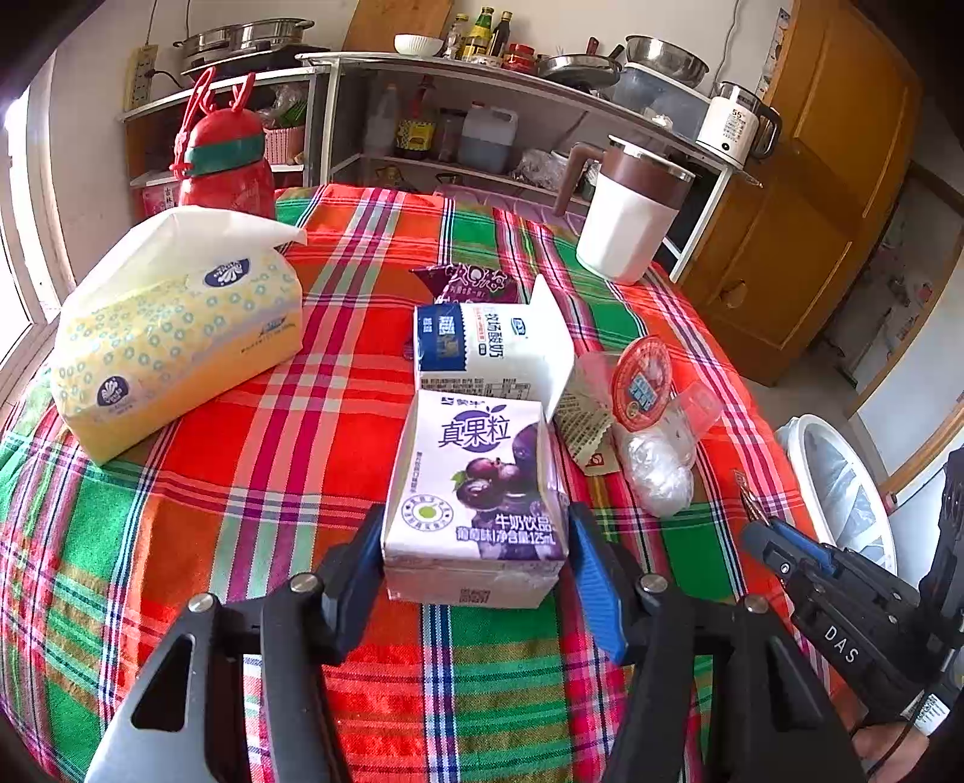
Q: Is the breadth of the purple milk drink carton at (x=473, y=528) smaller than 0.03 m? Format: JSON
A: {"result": false}
